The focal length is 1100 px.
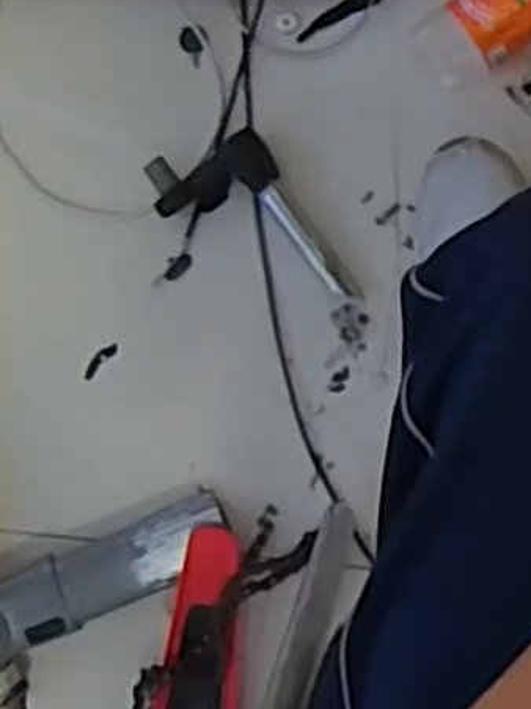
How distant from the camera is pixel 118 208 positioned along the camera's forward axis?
905 mm

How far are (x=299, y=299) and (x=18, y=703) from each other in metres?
0.393

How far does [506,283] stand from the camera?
390 mm

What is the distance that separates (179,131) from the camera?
0.893 m

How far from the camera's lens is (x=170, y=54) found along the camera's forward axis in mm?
886

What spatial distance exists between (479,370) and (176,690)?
23.85 inches

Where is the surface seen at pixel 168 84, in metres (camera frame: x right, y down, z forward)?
(-0.080, -0.222, 0.889)

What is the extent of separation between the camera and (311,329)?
2.937 feet

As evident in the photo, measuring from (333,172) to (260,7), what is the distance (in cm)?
15.2

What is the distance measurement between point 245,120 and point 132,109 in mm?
95

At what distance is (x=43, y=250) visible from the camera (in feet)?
3.016

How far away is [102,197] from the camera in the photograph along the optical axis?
909 mm

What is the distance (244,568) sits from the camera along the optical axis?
0.898 meters

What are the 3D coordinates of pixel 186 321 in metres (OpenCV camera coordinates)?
(-0.066, -0.029, 0.917)

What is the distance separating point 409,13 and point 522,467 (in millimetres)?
574

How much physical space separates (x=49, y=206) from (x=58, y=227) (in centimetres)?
2.0

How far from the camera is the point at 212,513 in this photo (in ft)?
2.973

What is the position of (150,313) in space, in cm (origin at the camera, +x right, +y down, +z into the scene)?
(-9.6, -3.5, 92.0)
